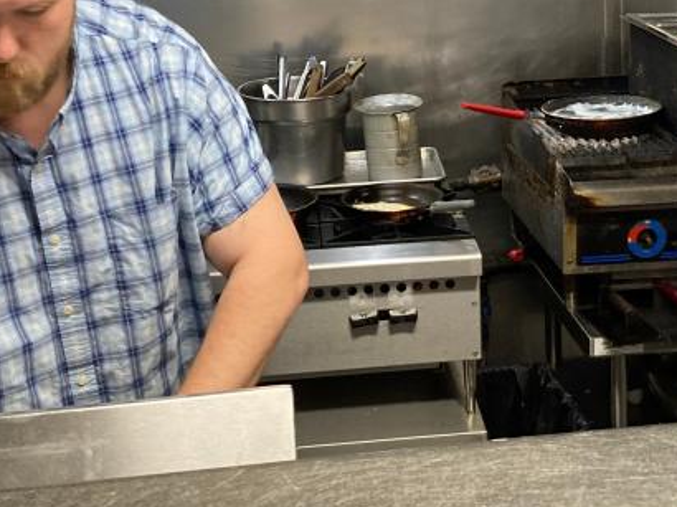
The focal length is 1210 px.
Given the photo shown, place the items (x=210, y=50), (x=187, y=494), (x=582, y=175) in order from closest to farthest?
(x=187, y=494)
(x=582, y=175)
(x=210, y=50)

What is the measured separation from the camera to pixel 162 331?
6.22 ft

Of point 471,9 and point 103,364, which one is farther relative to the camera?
point 471,9

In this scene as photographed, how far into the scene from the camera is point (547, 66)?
11.1 feet

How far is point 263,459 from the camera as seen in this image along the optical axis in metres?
1.16

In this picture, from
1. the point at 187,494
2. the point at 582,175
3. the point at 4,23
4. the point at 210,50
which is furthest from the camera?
the point at 210,50

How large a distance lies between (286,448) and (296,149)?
70.9 inches

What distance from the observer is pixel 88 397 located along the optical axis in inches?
72.8

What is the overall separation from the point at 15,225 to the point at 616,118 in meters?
1.60

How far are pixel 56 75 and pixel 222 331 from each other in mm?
438

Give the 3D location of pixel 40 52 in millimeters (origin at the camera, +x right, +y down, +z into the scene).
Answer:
(-401, -273, 1651)

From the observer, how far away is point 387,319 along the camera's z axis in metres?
2.69

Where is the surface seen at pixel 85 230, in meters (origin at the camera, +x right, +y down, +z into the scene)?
(-0.37, -0.04, 1.79)

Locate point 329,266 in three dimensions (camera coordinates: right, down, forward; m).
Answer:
(-0.02, 0.03, 2.61)

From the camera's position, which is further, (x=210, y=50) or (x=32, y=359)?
(x=210, y=50)

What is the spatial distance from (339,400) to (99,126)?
1.25 metres

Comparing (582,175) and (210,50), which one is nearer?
(582,175)

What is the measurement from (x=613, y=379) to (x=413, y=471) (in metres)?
1.99

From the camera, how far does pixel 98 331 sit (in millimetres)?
1835

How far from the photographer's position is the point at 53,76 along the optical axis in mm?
1708

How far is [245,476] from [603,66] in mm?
2605

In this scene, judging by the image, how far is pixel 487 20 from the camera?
334 cm

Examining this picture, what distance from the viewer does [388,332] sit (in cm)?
271
